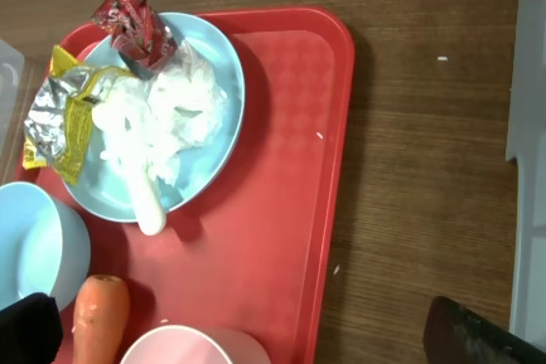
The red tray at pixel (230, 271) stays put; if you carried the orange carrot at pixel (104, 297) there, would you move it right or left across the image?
Right.
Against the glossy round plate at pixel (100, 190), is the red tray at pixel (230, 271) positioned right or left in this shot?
Right.
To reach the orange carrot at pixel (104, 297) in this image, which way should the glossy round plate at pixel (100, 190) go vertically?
Down.
